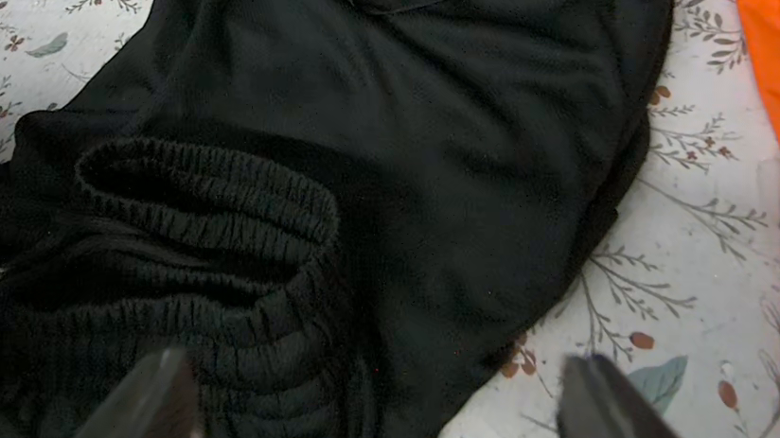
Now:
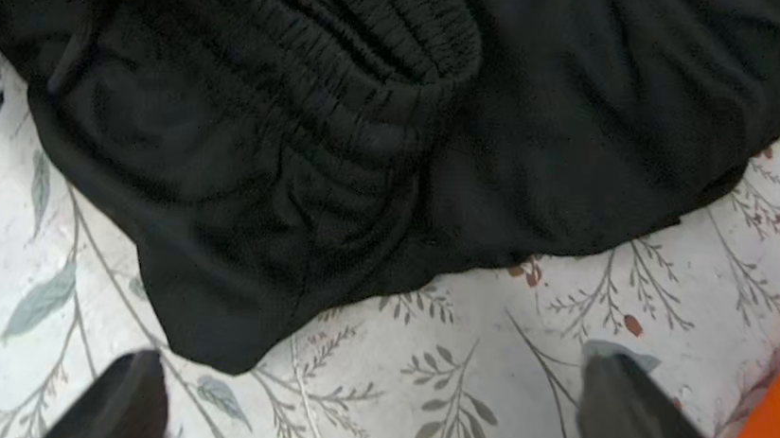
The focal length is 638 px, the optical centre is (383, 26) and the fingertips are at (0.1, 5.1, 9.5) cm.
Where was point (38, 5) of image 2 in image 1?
out of view
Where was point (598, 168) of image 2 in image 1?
[510, 226]
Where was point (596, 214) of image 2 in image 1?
[526, 268]
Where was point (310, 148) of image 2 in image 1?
[247, 403]
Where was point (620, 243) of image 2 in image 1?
[580, 272]
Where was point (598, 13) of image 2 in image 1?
[446, 92]
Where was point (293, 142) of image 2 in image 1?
[234, 407]
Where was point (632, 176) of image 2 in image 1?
[535, 214]
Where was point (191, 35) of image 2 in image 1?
[105, 377]
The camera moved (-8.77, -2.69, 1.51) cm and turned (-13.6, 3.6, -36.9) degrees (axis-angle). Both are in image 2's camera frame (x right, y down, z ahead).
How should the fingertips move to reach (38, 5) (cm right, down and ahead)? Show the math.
Same point in image 1: out of view, so can't triangulate
Estimated depth ≈ 25.4 cm
Right of the camera = (x - centre x) * depth / focal length = (38 - 383) * 25.4 / 638 = -13.7 cm
Down from the camera = (y - centre y) * depth / focal length = (5 - 26) * 25.4 / 638 = -0.8 cm
From the fingertips = (right, down, depth) - fingertips = (-13.7, -0.8, 25.4) - (0.1, 5.1, 9.5) = (-13.8, -5.9, 15.9) cm
Between the fingers? no
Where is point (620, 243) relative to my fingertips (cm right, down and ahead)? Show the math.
Same point in image 1: (580, 272)
Lens distortion: small
Without the rotation = (580, 272) rotated by (13.6, -3.6, 36.9) degrees = (401, 167)
Shift in x = 401 - 620 = -219 px
Pixels from centre = 401 - 383 = 18 px
Depth = (focal length * move right - pixels from centre * move ahead) / shift = (638 * (-8.77) - 18 * 1.51) / (-219) = (-5595.26 - 27.18) / (-219) = -5622.44 / (-219) = 25.7 cm
Right of the camera ≈ 9.6 cm
Down from the camera ≈ 8.2 cm
From the fingertips = (right, down, depth) - fingertips = (9.6, 8.2, 25.7) - (0.1, 5.1, 9.5) = (9.5, 3.1, 16.2) cm
Between the fingers? no
